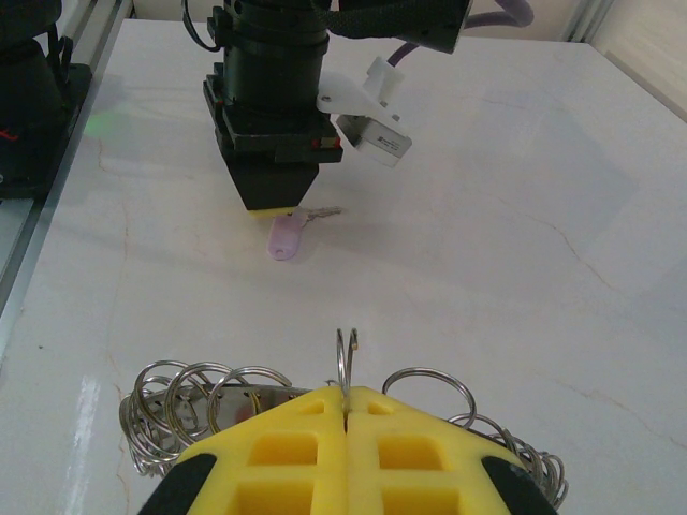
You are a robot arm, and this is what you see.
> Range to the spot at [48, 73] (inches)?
14 in.
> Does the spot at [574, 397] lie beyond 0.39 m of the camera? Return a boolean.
False
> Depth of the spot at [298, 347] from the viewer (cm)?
27 cm.
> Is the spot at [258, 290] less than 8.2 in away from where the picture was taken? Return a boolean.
False
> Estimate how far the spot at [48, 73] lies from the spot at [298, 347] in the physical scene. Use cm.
31 cm.
